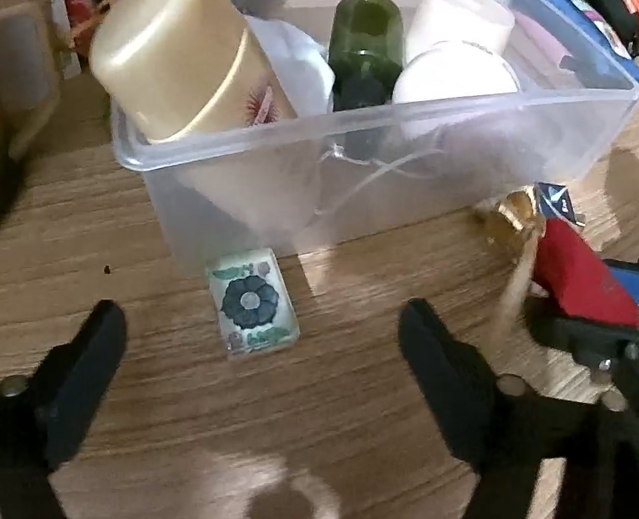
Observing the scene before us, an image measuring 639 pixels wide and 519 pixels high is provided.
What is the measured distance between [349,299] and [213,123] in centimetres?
8.9

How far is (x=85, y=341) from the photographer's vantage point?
0.259 feet

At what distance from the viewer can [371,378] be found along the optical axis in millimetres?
138

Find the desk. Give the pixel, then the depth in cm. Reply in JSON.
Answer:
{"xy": [200, 427], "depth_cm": 11.9}

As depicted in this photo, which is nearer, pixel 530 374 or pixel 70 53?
pixel 530 374

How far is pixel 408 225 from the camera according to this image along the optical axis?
0.575 ft

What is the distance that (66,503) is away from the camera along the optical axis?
93mm

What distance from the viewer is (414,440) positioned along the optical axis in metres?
0.13

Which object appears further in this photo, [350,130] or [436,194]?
[436,194]

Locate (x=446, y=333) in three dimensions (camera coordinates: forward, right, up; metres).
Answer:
(0.093, 0.031, -0.019)

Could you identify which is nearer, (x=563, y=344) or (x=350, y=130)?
(x=350, y=130)

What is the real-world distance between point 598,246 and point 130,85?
24.3 cm

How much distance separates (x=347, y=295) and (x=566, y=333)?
0.09 meters

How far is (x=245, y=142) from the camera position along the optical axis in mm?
85

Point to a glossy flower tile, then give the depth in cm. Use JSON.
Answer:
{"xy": [253, 306], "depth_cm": 13.1}

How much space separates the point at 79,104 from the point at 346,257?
0.17m

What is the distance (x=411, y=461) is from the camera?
0.411 feet

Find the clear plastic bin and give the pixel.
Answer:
(393, 144)

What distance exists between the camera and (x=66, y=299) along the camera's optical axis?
0.13m

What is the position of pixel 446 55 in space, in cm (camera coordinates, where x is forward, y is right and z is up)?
(14.4, 5.6, 8.2)
